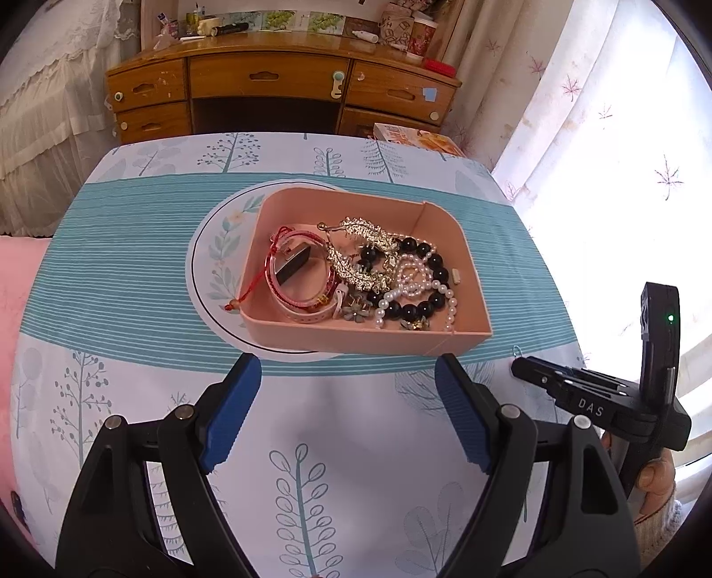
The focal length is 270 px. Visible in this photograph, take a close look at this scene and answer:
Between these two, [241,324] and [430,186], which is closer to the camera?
[241,324]

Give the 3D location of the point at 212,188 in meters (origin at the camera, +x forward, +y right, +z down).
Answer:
(0.262, -0.150, -0.100)

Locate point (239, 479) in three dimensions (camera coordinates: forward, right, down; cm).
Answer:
(13.0, -7.0, 12.9)

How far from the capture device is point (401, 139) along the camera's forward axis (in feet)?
1.942

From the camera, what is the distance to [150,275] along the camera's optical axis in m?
0.193

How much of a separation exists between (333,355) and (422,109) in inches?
32.15

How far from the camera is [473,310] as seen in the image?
194 mm

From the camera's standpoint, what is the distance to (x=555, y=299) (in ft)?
0.895

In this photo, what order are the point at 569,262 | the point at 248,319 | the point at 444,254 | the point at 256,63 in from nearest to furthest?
1. the point at 248,319
2. the point at 444,254
3. the point at 569,262
4. the point at 256,63

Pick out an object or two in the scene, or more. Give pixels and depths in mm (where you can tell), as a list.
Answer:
- gold leaf chain (365, 254)
- wooden desk (276, 85): 629 mm
- red string bracelet (294, 276)
- white round plate (214, 258): 216 mm
- pink box (459, 249): 223 mm

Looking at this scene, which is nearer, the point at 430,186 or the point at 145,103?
the point at 430,186

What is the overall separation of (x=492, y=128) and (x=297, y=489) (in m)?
0.842

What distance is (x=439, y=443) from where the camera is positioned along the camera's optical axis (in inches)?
6.57

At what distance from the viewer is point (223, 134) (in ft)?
1.070

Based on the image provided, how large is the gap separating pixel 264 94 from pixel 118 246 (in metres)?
0.684

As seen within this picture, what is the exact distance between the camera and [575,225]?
348 millimetres

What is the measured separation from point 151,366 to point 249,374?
0.125m

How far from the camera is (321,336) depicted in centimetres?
16.5
